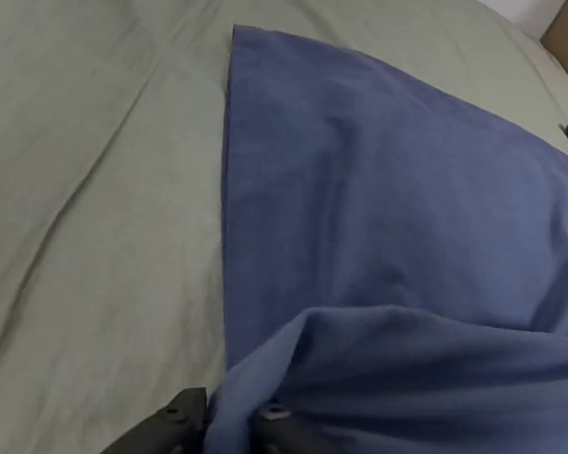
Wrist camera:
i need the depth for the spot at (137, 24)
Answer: It's 227 millimeters away.
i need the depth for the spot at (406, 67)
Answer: It's 302 millimeters away.
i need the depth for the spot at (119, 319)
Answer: It's 119 millimeters away.
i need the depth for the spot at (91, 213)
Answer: It's 138 millimeters away.
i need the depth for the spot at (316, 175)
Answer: It's 186 millimeters away.
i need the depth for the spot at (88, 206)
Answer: It's 139 millimeters away.
